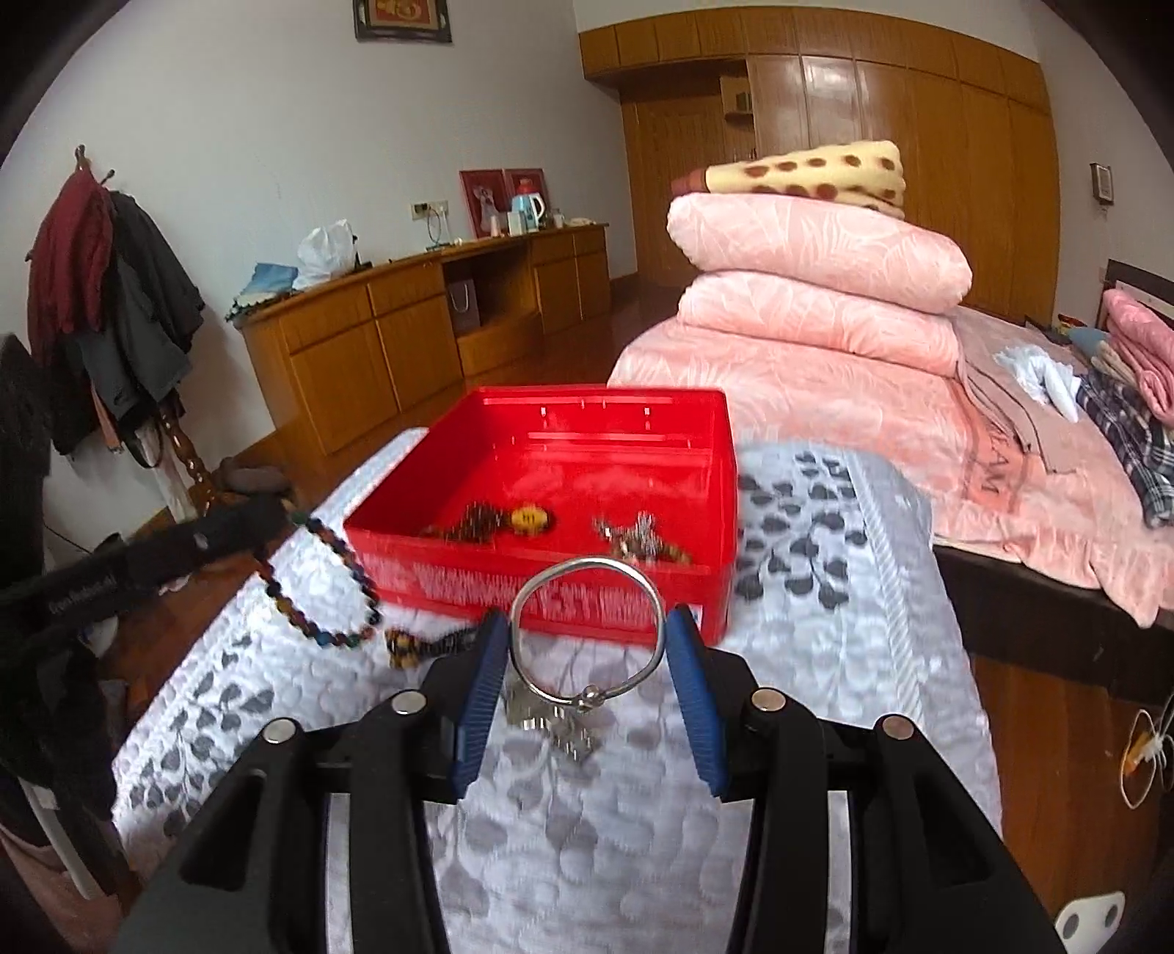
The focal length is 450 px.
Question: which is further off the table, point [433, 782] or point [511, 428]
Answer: Point [433, 782].

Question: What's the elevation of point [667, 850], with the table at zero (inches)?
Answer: 0.0 inches.

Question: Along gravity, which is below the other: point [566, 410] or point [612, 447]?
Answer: Point [612, 447].

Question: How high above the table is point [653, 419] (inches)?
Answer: 1.2 inches.

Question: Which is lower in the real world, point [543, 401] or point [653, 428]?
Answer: Point [653, 428].

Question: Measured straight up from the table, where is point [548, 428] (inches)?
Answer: 0.7 inches.

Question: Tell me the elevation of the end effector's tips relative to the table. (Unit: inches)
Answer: 4.7 inches.

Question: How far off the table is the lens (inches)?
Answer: 8.9 inches.

